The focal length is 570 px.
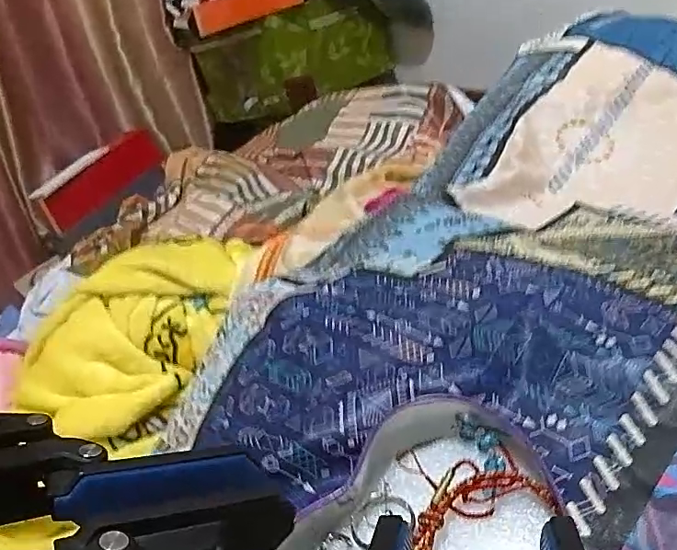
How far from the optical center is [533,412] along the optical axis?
0.201 metres

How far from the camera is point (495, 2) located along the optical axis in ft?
4.472

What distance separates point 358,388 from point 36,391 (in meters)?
0.347

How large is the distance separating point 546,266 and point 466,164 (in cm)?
23.7

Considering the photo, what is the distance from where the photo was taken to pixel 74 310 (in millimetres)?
477

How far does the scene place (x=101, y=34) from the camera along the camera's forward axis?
1.537 m

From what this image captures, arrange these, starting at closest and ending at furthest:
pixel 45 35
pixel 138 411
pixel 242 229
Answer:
pixel 138 411 → pixel 242 229 → pixel 45 35

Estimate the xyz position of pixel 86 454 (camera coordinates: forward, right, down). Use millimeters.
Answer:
(147, -75, 46)

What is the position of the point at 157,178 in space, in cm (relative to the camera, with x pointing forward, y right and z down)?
(110.8, -36.9, -20.4)

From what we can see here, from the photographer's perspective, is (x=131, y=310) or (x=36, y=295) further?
(x=36, y=295)

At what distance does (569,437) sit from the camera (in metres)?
0.189

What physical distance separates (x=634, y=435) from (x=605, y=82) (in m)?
0.424

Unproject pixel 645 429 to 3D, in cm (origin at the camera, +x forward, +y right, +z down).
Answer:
(17.6, 10.9, 5.3)

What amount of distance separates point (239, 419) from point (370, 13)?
153.1 cm

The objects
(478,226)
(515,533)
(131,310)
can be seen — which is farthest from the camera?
(131,310)

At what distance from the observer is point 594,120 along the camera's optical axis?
472 mm

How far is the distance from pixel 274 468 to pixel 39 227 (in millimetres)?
1606

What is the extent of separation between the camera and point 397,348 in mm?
242

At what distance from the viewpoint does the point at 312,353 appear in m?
0.259

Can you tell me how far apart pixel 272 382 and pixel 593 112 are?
1.288 ft

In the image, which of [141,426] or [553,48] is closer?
[141,426]

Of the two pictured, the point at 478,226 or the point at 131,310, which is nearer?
the point at 478,226

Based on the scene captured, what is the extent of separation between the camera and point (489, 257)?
276 millimetres
